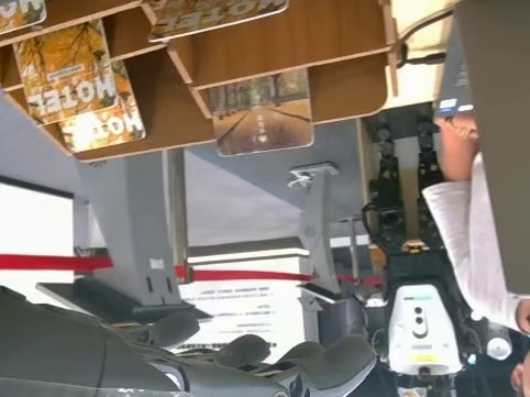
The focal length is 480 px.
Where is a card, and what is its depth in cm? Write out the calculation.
Location: (261, 107)
Opposite edges: (213, 120), (310, 106)
Span in pixels = √((310 − 213)² + (120 − 106)²) = 98 px
Actual span ≈ 5.3 cm
Depth = focal length × actual span / span in pixels = 480 × 5.3 / 98 = 26.0 cm
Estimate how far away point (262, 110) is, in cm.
25.1
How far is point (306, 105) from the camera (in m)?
0.246
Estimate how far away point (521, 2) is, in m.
0.360
